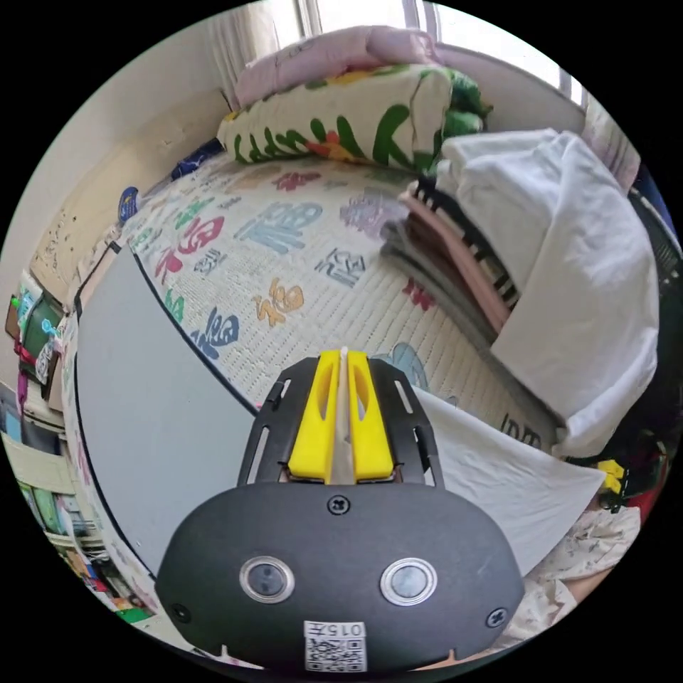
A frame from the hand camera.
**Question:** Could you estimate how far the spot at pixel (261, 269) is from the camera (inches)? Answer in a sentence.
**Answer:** Relative to the camera, the spot at pixel (261, 269) sits at a depth of 13.2 inches.

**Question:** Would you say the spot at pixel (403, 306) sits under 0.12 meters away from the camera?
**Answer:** No.

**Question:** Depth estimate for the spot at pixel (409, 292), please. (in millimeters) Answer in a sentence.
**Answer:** Along the camera's viewing axis, the spot at pixel (409, 292) is 296 millimeters out.

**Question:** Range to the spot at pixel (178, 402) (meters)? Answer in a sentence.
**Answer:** Relative to the camera, the spot at pixel (178, 402) sits at a depth of 0.251 meters.

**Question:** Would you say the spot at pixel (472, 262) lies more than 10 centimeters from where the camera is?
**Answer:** Yes.

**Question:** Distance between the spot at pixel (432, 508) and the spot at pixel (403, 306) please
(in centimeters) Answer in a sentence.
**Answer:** Measured in 3D, the distance from the spot at pixel (432, 508) to the spot at pixel (403, 306) is 27.7 centimeters.

